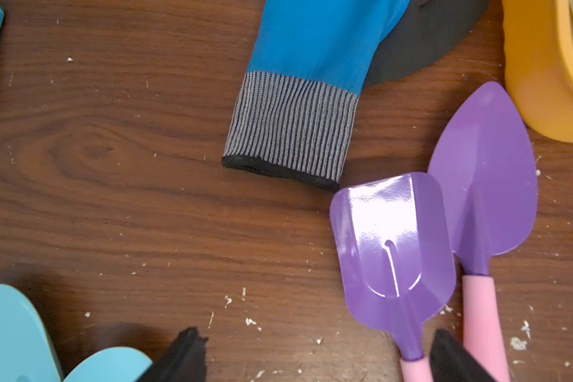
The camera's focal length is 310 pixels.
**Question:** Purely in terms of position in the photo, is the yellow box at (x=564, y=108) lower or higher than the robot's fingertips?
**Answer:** higher

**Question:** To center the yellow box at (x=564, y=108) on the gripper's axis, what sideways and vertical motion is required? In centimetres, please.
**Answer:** right by 13.2 cm; up by 3.8 cm

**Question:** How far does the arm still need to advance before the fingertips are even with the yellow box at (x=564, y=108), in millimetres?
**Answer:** approximately 91 mm

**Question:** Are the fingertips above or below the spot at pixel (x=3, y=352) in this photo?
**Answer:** above

